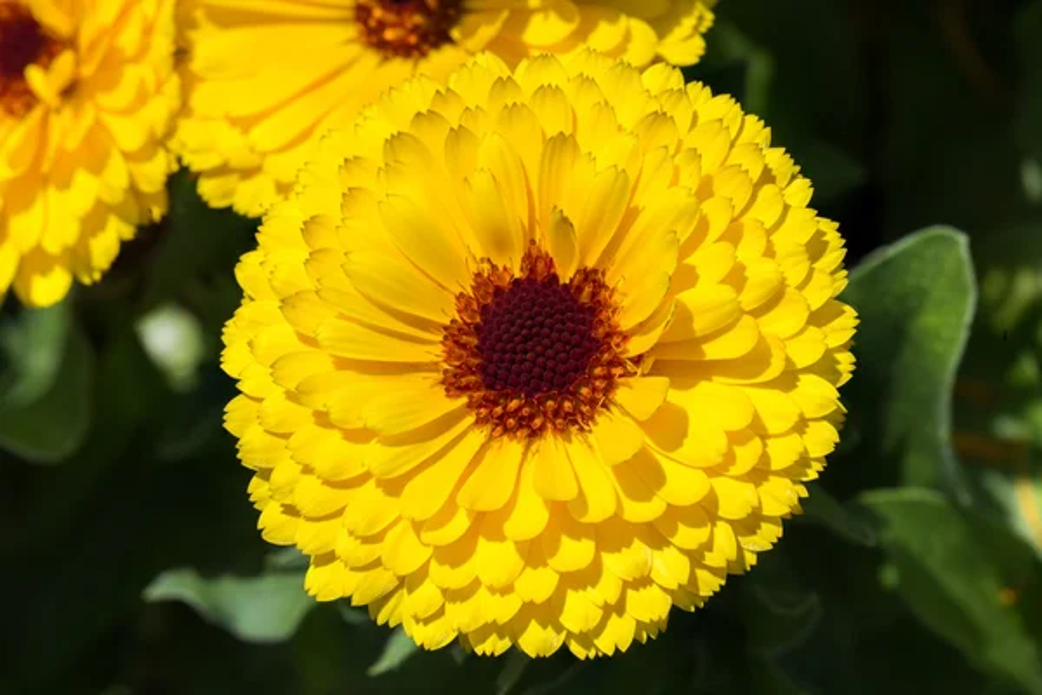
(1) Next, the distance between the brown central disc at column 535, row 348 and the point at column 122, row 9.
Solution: 6.3 centimetres
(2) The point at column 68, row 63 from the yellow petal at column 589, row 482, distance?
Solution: Approximately 8.3 centimetres.
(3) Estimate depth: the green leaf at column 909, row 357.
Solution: Somewhere near 22.1 centimetres.
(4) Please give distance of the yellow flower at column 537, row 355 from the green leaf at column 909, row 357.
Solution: ~6.0 centimetres
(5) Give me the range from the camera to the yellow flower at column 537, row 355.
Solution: 18.4 centimetres or so.
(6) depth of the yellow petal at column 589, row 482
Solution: About 17.2 centimetres from the camera.
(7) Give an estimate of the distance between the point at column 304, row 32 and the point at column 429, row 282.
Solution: Roughly 4.4 centimetres in a straight line.
